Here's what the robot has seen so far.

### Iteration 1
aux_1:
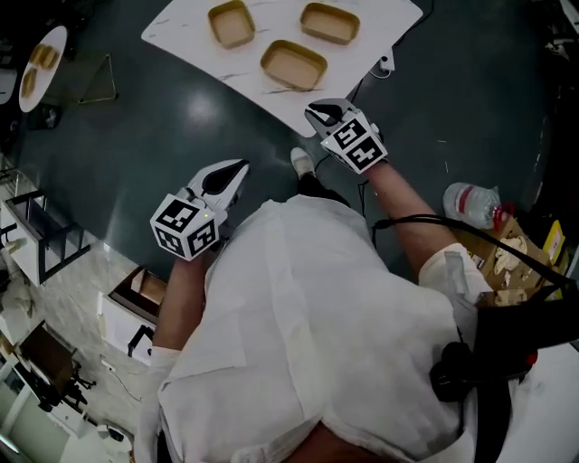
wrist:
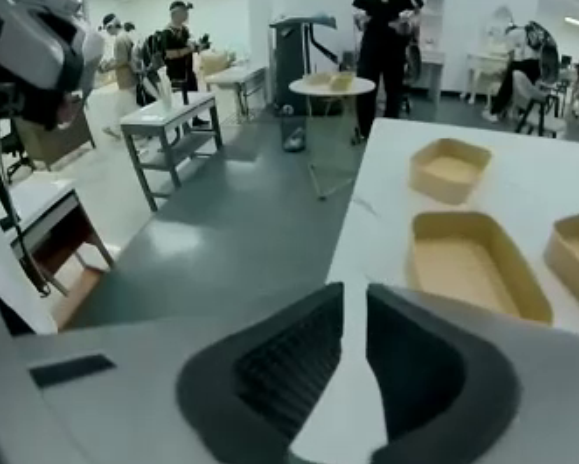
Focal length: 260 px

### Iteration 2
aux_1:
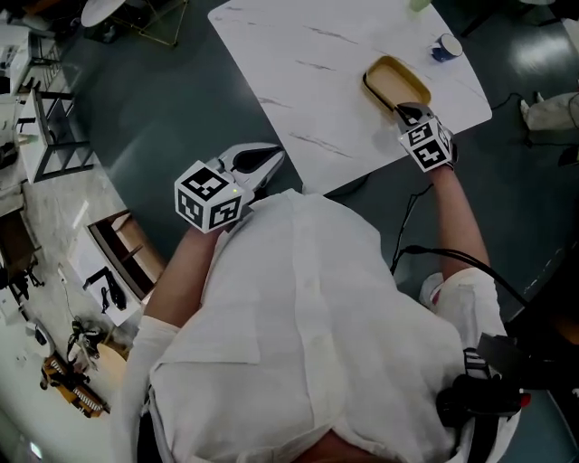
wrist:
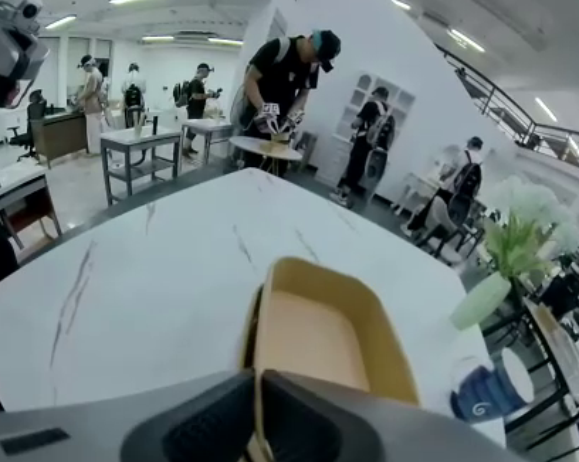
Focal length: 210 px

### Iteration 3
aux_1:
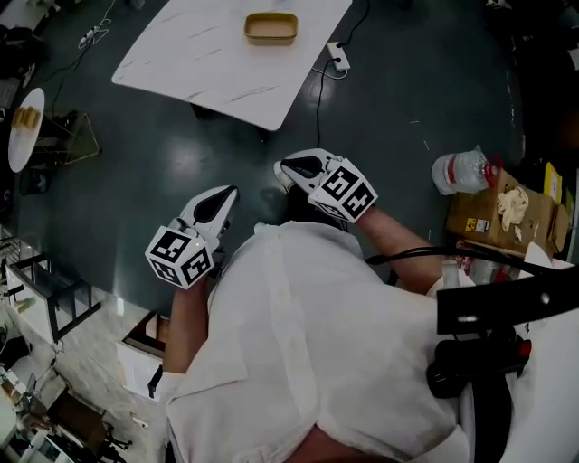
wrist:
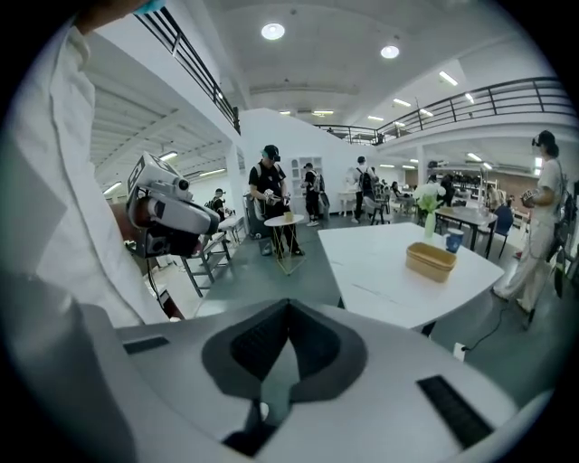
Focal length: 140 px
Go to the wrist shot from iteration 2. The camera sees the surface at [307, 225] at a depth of 1.5 ft.
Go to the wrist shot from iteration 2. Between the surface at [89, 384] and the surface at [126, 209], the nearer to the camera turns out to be the surface at [89, 384].
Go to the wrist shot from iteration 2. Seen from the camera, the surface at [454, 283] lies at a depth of 1.6 ft.
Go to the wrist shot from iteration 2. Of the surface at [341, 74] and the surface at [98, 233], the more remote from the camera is the surface at [341, 74].
